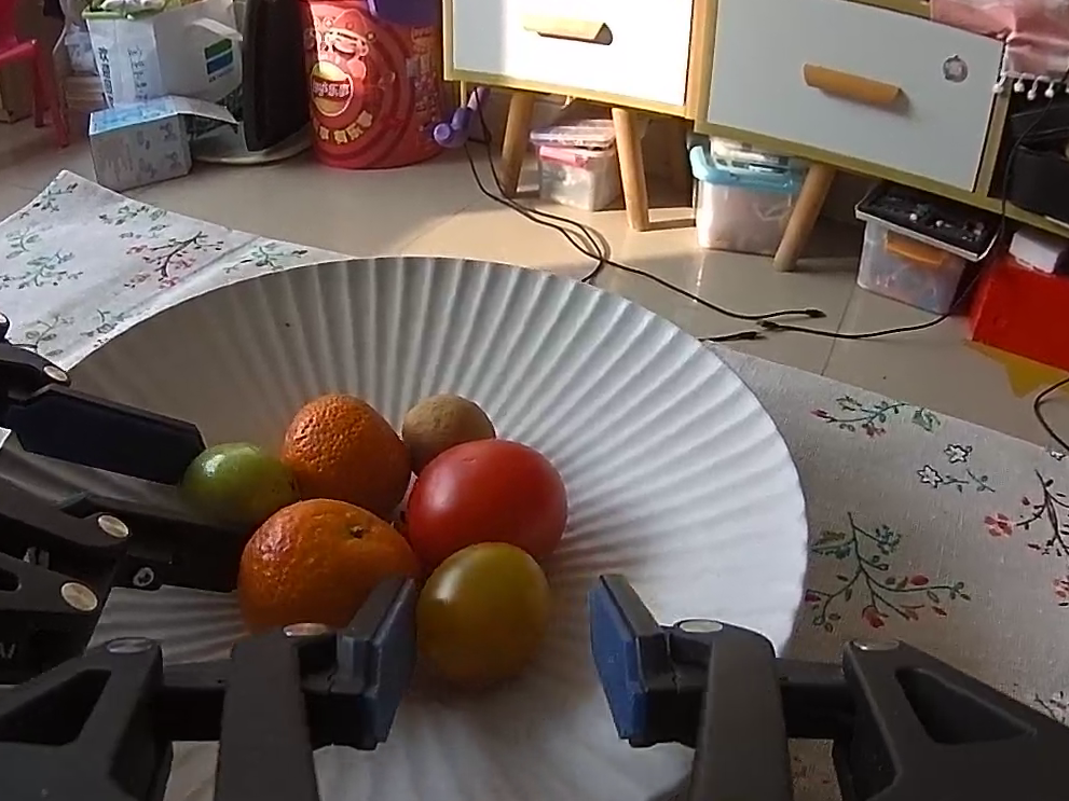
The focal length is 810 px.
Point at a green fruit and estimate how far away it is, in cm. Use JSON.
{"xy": [235, 484], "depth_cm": 18.6}
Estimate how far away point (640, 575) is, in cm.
18.5
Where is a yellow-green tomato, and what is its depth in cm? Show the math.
Position in the image: (487, 596)
Edge pixels: (483, 543), (483, 687)
Span in the image = 687 - 543 = 144 px
Physical span ≈ 3.0 cm
Distance = focal length * physical span / span in the image = 810 * 3.0 / 144 = 16.9 cm
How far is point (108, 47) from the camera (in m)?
1.333
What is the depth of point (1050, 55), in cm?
68.0
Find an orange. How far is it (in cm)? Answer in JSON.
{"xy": [313, 562], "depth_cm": 16.1}
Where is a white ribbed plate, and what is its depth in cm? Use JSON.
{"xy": [684, 489], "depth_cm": 19.9}
